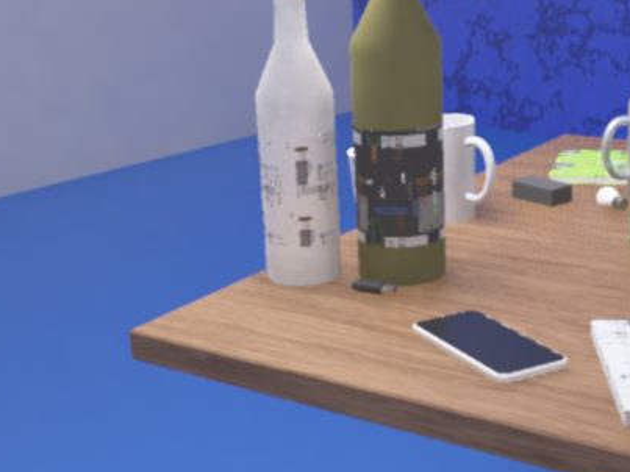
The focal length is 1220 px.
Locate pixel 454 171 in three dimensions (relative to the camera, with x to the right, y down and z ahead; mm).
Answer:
(157, -73, 1376)

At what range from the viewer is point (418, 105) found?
1148 millimetres

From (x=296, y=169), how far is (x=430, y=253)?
0.511 feet

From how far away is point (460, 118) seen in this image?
1420 millimetres

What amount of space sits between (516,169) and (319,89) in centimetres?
52.4

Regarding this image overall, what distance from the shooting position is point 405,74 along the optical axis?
113.6 cm

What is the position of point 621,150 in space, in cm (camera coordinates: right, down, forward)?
(42.4, -11.8, 169.2)

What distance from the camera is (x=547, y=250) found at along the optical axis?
128.0 cm

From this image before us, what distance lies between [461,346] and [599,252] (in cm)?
31.1

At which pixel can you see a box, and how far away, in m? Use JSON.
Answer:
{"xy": [541, 191], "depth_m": 1.446}

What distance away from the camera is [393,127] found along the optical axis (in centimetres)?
115.1

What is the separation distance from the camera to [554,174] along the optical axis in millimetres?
1549

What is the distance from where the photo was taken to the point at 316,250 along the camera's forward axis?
120.5 cm

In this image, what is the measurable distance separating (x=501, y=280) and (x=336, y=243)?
16.7cm

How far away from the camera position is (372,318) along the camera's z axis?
111.6 centimetres

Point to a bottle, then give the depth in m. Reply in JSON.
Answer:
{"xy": [297, 149], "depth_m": 1.173}
